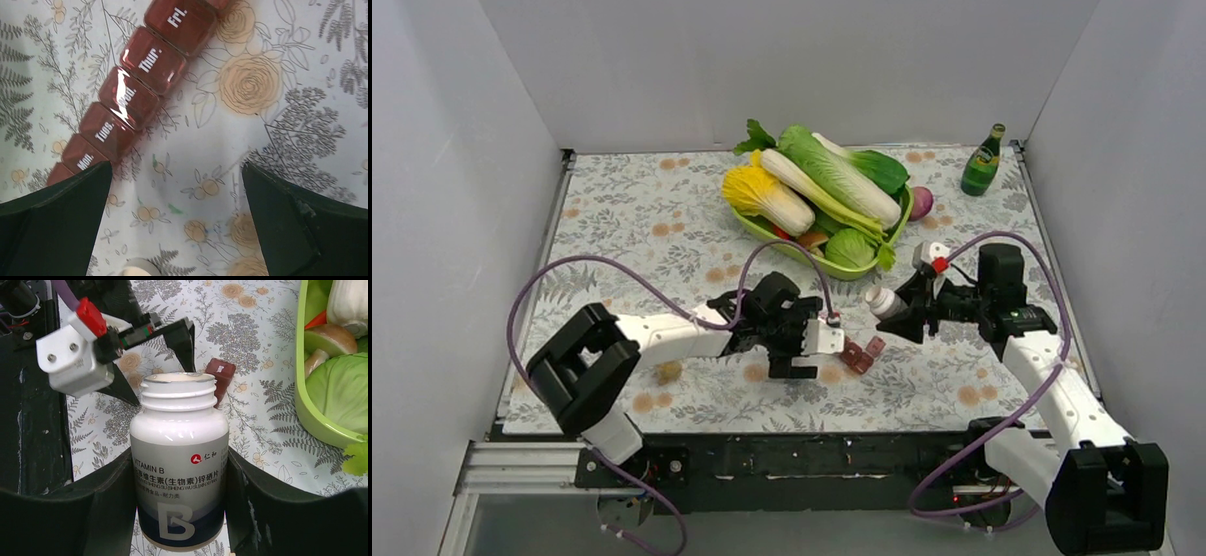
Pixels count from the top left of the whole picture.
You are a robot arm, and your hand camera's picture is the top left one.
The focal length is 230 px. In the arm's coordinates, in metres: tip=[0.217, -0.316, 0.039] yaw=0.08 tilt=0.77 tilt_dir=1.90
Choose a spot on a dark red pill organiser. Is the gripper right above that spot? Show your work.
Dark red pill organiser: pixel (135, 95)
Going straight down, the gripper lands at: (184, 160)
Error right in the picture ≈ -0.026 m
Error up in the picture ≈ 0.047 m
Picture right, in the arm's axes = (cos(yaw), sin(yaw)) = (cos(0.08), sin(0.08)) = (0.997, 0.080)
Picture up, in the arm's axes = (-sin(yaw), cos(yaw)) = (-0.080, 0.997)
Move = error right · picture right + error up · picture up = -0.026 · (0.997, 0.080) + 0.047 · (-0.080, 0.997) = (-0.030, 0.045) m
New position = tip + move = (0.217, -0.316) + (-0.030, 0.045) = (0.187, -0.271) m
Distance to move = √((-0.030)² + 0.045²) = 0.054 m
Lined up (within 0.02 m)? 0.054 ≥ 0.02, so no
